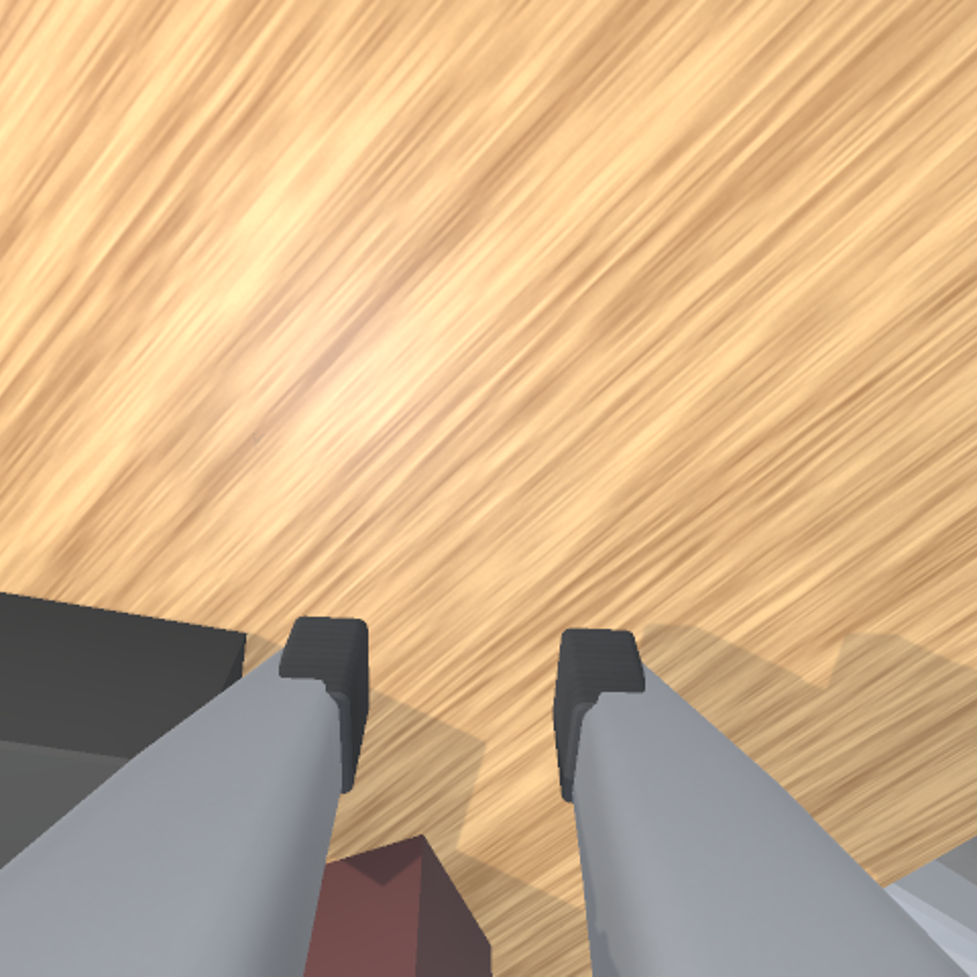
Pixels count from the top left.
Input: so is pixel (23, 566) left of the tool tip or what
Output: yes
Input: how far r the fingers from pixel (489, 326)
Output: Approximately 5.7 cm.
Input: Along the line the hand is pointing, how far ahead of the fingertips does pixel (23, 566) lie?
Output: About 3.9 cm.
